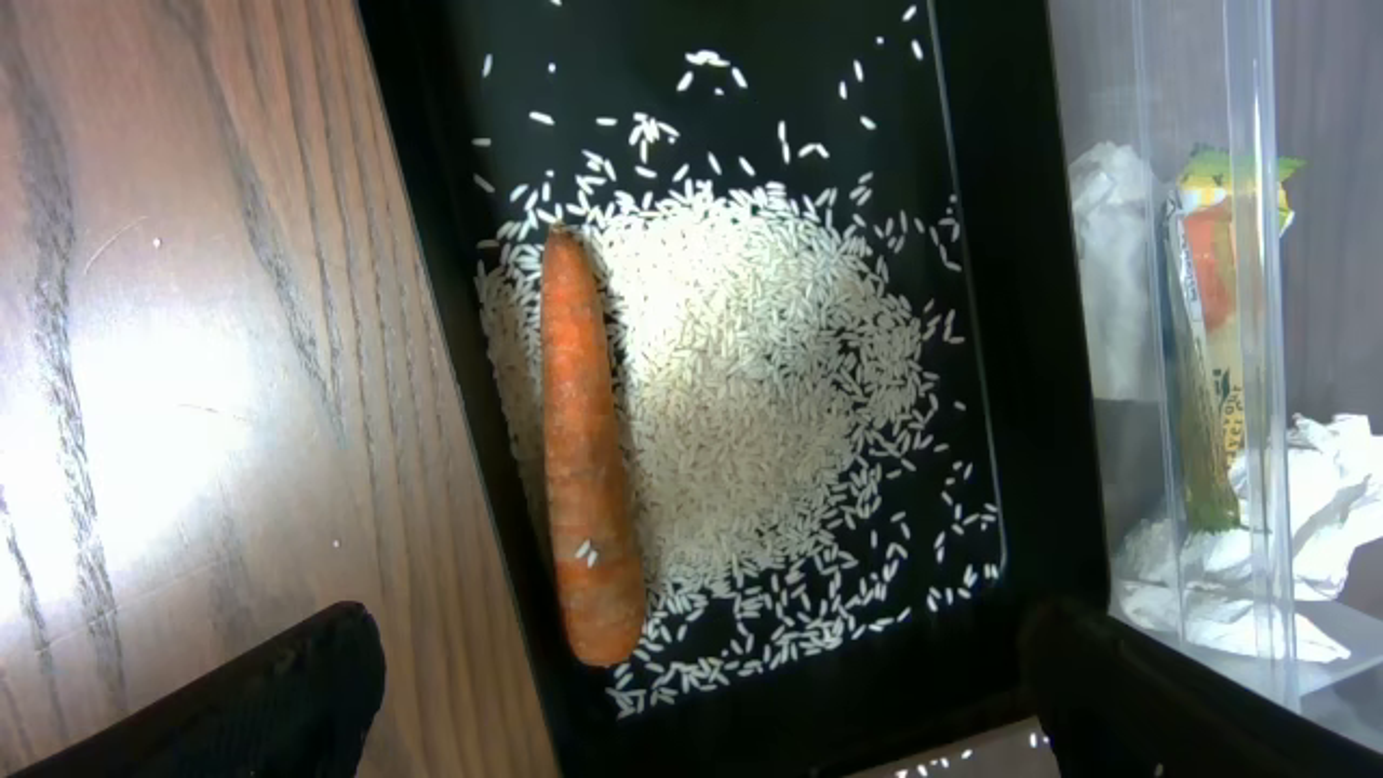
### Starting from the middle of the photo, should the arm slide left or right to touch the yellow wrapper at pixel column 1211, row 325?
right

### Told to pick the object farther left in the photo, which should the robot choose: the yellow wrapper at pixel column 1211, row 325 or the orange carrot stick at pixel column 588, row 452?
the orange carrot stick

